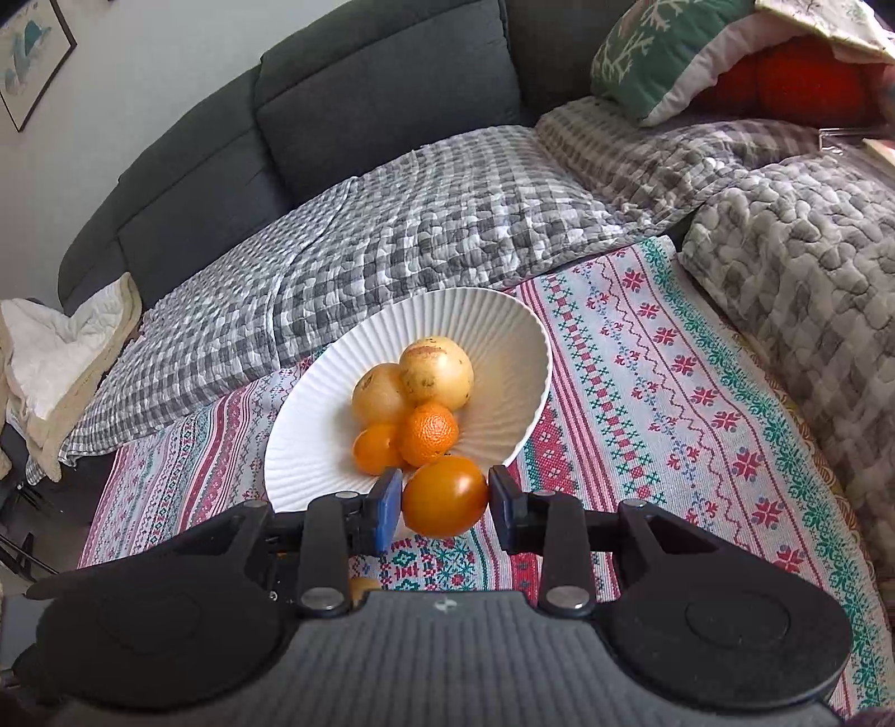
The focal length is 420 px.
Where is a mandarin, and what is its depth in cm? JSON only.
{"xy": [427, 433], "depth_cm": 23.1}
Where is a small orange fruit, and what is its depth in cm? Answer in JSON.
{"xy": [375, 447], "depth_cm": 25.5}
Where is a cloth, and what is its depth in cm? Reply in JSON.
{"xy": [643, 391], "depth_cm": 22.9}
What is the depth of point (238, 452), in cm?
36.7
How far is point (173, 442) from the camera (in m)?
0.445
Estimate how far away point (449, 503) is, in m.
0.130
